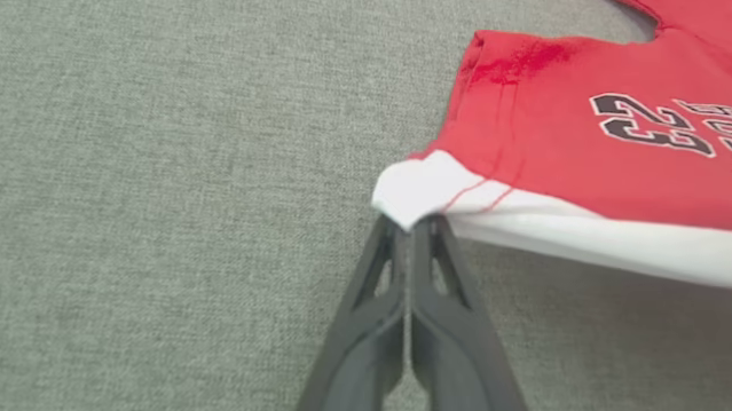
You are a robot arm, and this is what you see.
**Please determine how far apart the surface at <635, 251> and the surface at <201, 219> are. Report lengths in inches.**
4.5 in

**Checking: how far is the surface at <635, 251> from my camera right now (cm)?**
11.2 cm

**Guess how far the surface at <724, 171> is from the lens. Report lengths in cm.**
16.5 cm

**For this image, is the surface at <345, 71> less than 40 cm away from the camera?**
yep

